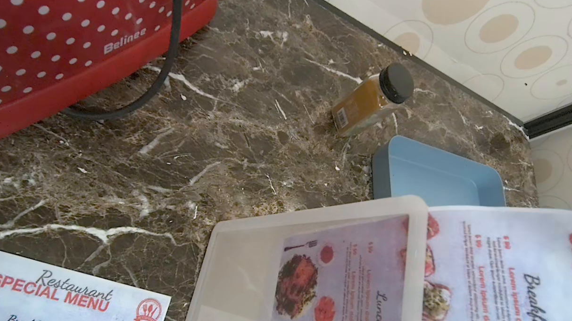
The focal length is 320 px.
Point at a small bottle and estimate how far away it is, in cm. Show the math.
Position in the image: (387, 89)
Edge pixels: (336, 127), (409, 72)
Apparent size = sqrt((409 - 336)^2 + (127 - 72)^2) = 91 px
True size ≈ 10.9 cm
Depth = focal length * true size / apparent size = 320 * 10.9 / 91 = 38.3 cm
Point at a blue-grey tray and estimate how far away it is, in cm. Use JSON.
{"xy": [418, 170], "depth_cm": 50.3}
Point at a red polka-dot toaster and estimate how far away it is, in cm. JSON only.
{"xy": [1, 17], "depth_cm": 17.3}
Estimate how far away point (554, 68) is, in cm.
62.3
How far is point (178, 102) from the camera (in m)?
0.337
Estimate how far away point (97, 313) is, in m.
0.263
